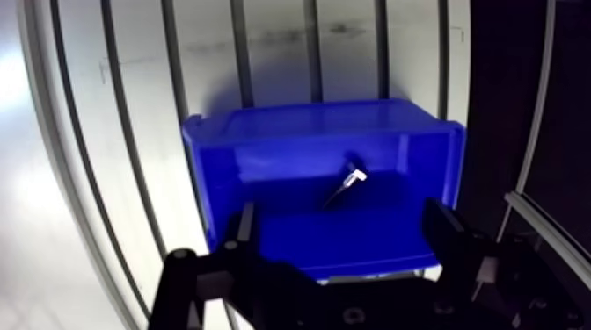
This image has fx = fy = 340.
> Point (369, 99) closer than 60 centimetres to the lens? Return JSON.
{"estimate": true}
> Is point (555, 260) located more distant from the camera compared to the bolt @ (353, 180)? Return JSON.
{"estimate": true}
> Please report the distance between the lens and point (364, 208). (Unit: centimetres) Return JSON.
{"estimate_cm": 26.8}
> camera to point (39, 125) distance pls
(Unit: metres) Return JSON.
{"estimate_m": 0.230}
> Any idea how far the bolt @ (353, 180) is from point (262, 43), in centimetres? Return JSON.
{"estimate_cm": 12.2}
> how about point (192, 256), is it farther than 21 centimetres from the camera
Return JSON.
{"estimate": false}
